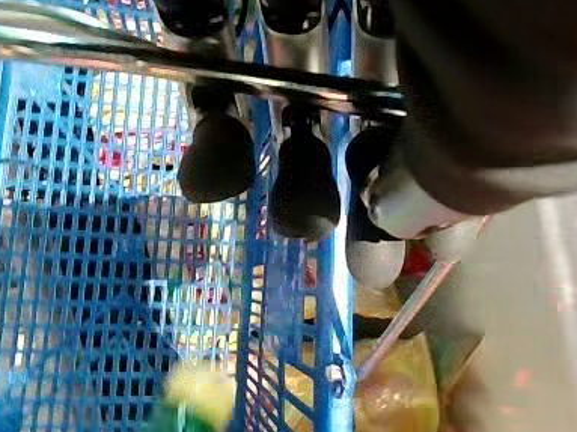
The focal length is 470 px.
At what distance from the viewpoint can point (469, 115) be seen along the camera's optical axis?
6.4cm

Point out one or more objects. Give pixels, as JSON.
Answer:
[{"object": "metal handle", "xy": [38, 32]}]

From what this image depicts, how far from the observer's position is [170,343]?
385 millimetres

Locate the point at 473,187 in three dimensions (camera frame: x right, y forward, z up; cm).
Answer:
(3.1, 7.8, 0.5)

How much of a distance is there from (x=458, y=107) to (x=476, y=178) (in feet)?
0.050

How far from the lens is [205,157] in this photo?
11.7 cm

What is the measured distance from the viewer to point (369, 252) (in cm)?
13.0

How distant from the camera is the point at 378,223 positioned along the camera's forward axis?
11.0 cm

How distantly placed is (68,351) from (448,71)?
1.266ft

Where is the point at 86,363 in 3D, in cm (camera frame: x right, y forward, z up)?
(-15.9, 37.3, -11.7)

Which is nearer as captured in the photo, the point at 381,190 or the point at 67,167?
the point at 381,190

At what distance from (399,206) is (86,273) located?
0.347m

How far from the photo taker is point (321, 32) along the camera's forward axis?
0.374ft

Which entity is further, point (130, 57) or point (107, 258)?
point (107, 258)

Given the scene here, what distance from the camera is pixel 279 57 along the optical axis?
12.1cm

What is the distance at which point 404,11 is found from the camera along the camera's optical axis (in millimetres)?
63
